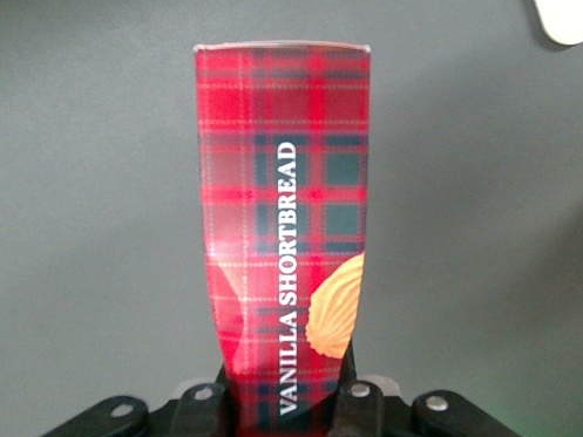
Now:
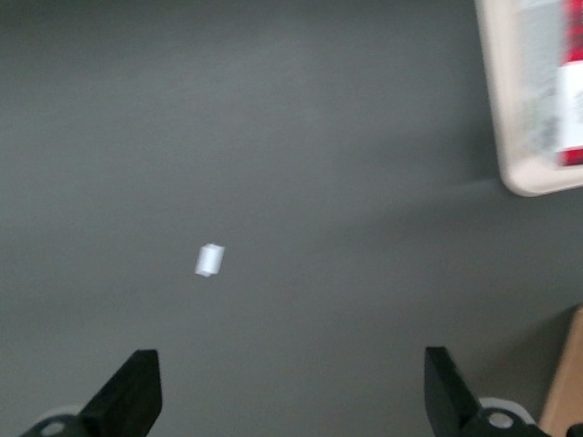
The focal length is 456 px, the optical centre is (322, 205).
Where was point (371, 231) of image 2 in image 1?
[423, 118]
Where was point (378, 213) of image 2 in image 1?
[426, 98]
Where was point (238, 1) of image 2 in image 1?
out of view
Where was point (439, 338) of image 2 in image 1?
[507, 215]
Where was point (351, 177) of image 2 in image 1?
[393, 65]
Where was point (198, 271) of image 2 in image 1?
hidden
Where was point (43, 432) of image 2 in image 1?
on the gripper
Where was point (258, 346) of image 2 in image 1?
hidden
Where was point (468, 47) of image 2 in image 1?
out of view
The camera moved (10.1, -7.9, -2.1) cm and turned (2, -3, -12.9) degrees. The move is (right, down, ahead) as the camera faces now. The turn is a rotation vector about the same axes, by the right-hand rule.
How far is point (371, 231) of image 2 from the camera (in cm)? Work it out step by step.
In image 1: (423, 118)
Lens distortion: small
Corrected for the turn = (423, 118) rotated by (-2, 3, 12.9) degrees = (463, 161)
Parallax in x = 463 − 371 = 92 px
Pixels from centre = 463 − 322 = 141 px
Depth = (focal length × move right − pixels from centre × move ahead) / parallax = (456 × 10.1 − 141 × (-2.1)) / 92 = (4605.6 − (-296.1)) / 92 = 4901.7 / 92 = 53.3 cm
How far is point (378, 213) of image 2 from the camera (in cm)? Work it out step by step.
In image 1: (426, 98)
Lens distortion: small
Corrected for the turn = (426, 98) rotated by (-2, 3, 12.9) degrees = (470, 142)
Parallax in x = 470 − 378 = 92 px
Pixels from centre = 470 − 322 = 148 px
Depth = (focal length × move right − pixels from centre × move ahead) / parallax = (456 × 10.1 − 148 × (-2.1)) / 92 = (4605.6 − (-310.8)) / 92 = 4916.4 / 92 = 53.4 cm
